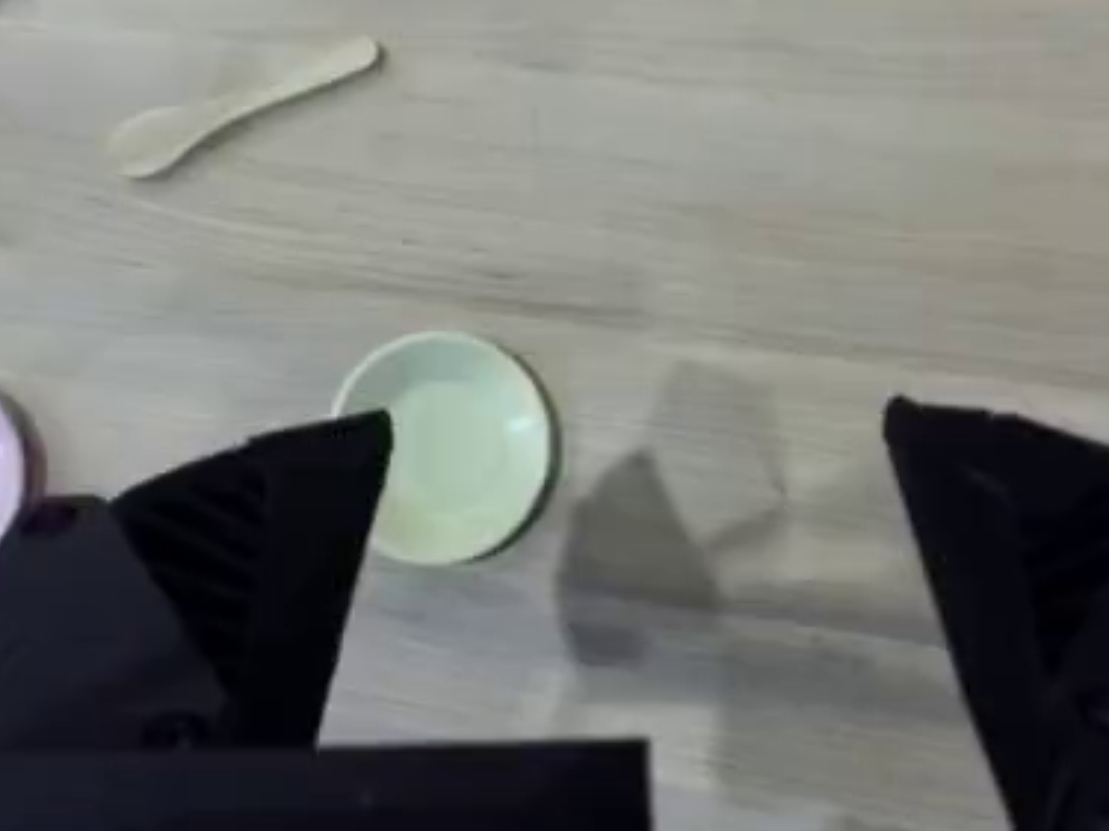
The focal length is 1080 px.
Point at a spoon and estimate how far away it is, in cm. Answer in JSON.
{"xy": [152, 143], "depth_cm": 40.7}
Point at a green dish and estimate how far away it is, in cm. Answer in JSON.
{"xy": [474, 427], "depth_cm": 37.3}
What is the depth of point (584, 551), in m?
0.367
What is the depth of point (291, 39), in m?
0.410
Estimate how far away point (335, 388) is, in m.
0.387
